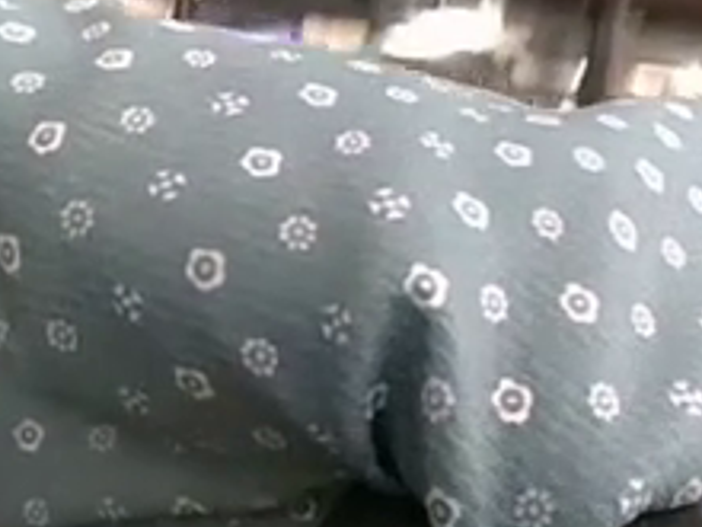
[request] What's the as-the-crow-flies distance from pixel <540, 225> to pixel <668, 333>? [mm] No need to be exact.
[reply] ~15 millimetres
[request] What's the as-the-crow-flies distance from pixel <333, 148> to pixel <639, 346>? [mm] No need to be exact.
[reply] ~32 millimetres
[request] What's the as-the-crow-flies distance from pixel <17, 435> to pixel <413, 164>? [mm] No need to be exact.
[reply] ~48 millimetres
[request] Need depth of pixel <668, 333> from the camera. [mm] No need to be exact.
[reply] Estimated at 88 millimetres.
